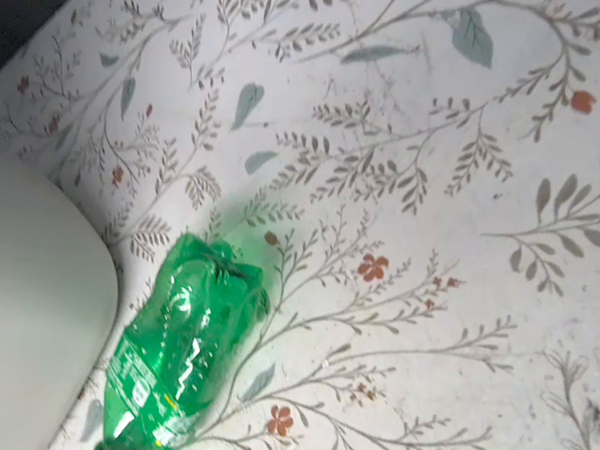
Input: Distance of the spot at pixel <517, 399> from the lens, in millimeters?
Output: 230 mm.
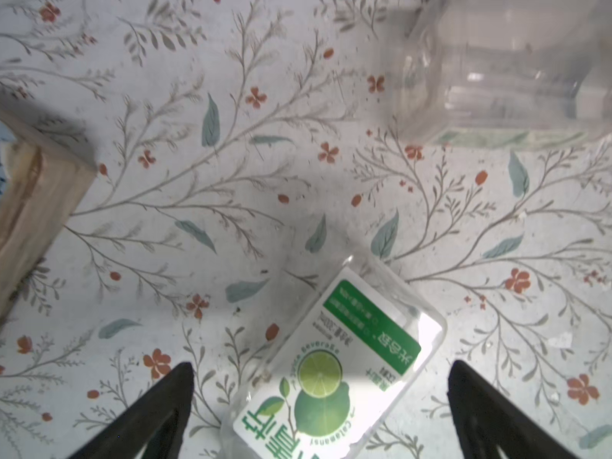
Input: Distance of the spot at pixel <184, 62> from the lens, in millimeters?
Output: 188 mm.
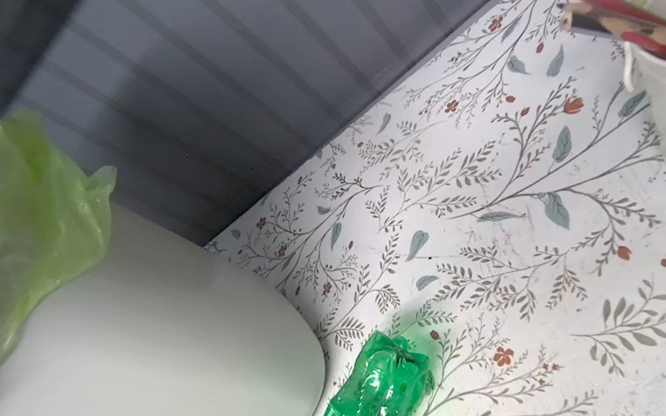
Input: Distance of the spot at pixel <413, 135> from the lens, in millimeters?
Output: 470 mm.
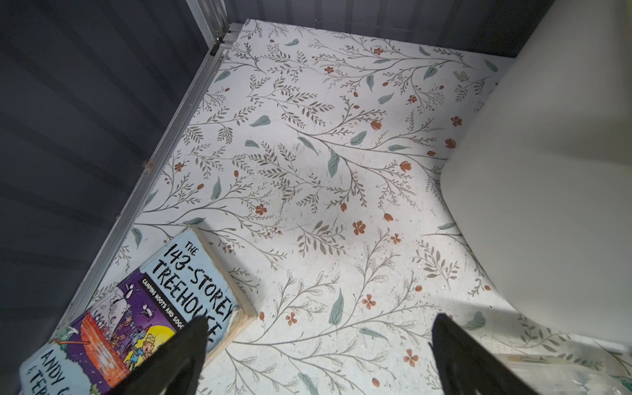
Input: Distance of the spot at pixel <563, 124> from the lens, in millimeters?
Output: 126 mm.
